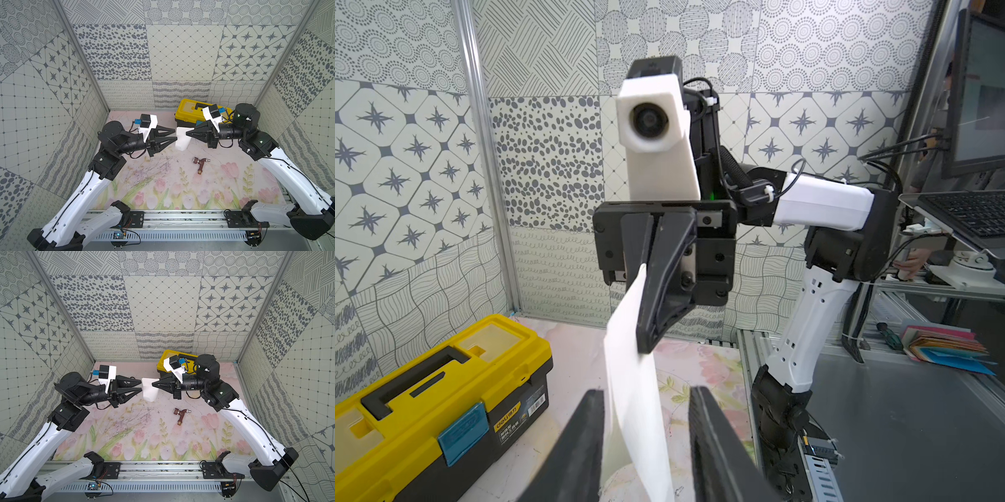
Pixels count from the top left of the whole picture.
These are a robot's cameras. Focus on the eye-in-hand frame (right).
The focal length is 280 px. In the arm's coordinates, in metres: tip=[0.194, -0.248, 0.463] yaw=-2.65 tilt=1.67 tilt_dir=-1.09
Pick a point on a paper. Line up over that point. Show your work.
Paper: pixel (632, 391)
Where the gripper would land: (652, 480)
Offset right in the picture: about -0.007 m
Offset up in the picture: about 0.019 m
Picture right, in the arm's axes = (cos(yaw), sin(yaw)) = (cos(-2.65), sin(-2.65)) = (-0.882, -0.472)
Picture up, in the arm's axes = (-sin(yaw), cos(yaw)) = (0.472, -0.882)
Move = offset right * picture right + offset up * picture up = -0.007 * (-0.882, -0.472) + 0.019 * (0.472, -0.882) = (0.015, -0.013) m
Goal = tip + move = (0.194, -0.248) + (0.015, -0.013) = (0.209, -0.261) m
Distance to move = sqrt(0.015^2 + (-0.013)^2) = 0.01985 m
Lined up before moving (within 0.02 m)? 0.01985 < 0.02, so yes
